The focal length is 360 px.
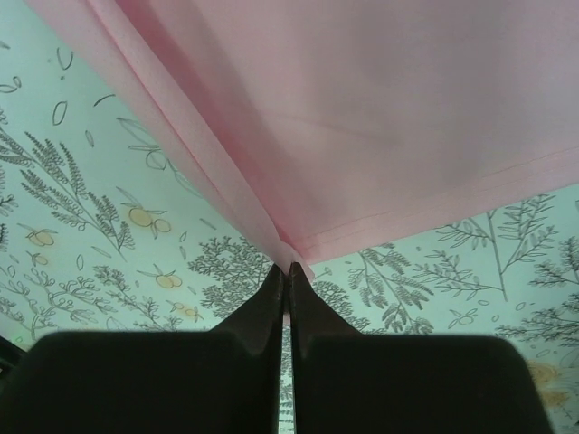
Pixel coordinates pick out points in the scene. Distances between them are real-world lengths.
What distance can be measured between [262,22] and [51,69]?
0.080 metres

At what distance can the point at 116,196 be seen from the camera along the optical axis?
0.164m

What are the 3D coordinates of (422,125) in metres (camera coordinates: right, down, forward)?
(0.049, -0.036, 0.131)

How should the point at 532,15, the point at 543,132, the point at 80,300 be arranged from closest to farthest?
1. the point at 532,15
2. the point at 543,132
3. the point at 80,300

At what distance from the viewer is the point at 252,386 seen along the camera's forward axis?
0.166 ft

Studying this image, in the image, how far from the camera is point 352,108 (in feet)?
0.424

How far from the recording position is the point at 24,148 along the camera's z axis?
151 millimetres

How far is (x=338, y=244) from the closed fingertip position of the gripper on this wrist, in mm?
34

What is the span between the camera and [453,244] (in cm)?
16.9

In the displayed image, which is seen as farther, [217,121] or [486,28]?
[217,121]

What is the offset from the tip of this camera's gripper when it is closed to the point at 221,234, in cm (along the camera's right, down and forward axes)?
(-3.2, -1.2, 2.6)

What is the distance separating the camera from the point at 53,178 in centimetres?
16.0

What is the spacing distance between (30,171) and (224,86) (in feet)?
0.335

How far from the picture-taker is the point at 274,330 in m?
0.076

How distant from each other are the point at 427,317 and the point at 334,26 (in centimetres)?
16.6

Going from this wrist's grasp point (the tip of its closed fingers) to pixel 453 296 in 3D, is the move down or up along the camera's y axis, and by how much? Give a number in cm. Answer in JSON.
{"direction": "down", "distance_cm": 2.2}

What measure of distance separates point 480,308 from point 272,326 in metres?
0.165

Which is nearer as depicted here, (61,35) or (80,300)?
(61,35)

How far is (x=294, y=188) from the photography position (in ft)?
0.498

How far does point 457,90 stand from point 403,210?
0.176ft

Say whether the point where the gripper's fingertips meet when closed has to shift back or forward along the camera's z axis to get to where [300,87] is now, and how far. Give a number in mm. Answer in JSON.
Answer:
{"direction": "back", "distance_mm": 24}

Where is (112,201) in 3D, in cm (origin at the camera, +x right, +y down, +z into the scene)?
(-8.3, -0.9, 16.6)

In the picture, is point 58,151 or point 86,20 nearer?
point 86,20

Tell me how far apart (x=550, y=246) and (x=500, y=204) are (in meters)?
0.040

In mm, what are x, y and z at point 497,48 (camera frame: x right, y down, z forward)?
(67, -56, 113)

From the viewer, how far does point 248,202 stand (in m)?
0.152

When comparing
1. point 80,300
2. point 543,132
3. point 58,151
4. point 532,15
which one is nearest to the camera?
point 532,15
